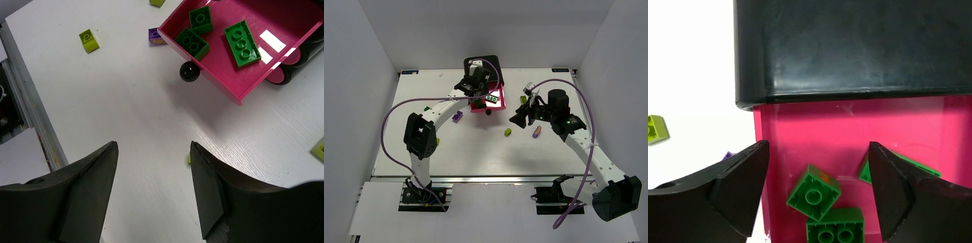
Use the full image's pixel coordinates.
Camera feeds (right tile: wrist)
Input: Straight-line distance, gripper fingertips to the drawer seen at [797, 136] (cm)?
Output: 4.1
